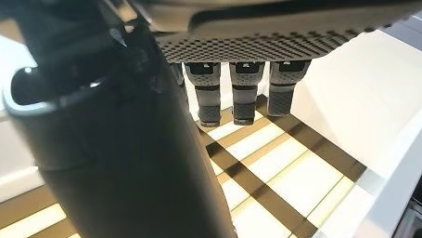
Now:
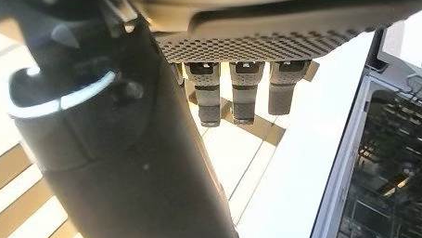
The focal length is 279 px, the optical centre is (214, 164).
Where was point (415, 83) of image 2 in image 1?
out of view
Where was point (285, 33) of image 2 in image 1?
on the gripper
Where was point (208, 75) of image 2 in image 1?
on the gripper
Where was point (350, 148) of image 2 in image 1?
out of view
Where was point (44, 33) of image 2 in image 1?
on the gripper
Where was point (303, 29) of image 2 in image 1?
on the gripper
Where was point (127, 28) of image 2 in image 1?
on the gripper
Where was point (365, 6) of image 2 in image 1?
on the gripper
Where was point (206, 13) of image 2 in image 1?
on the gripper
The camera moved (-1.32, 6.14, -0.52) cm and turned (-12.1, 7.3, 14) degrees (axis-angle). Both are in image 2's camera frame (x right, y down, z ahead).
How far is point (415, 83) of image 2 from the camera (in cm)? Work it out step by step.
Same point in image 1: out of view, so can't triangulate
Depth by eye ≈ 48.3 cm
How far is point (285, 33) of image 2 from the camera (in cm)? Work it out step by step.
Same point in image 1: it moves with the camera, so can't triangulate
Depth by eye ≈ 6.4 cm
